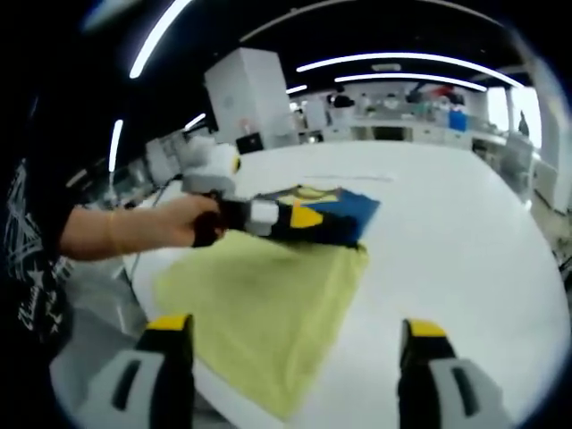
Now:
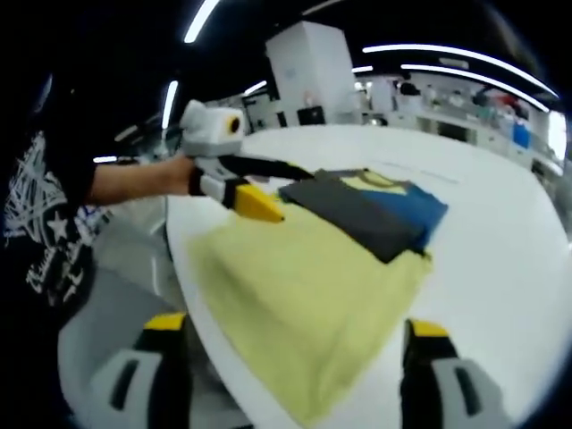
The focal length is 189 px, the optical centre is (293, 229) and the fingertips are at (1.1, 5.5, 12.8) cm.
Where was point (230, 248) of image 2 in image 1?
[188, 277]
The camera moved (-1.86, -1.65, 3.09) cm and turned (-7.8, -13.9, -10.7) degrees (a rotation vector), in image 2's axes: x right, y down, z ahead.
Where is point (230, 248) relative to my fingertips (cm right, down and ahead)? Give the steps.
Match in image 1: (188, 277)
Lens distortion: too large to triangulate
Estimated depth: about 32.2 cm
Right of the camera: about -11.2 cm
Down from the camera: about 3.2 cm
From the fingertips = (right, down, depth) - fingertips = (-11.2, 3.2, 32.2) - (1.1, 5.5, 12.8) = (-12.3, -2.3, 19.4) cm
Is that point where the fingertips would close? no
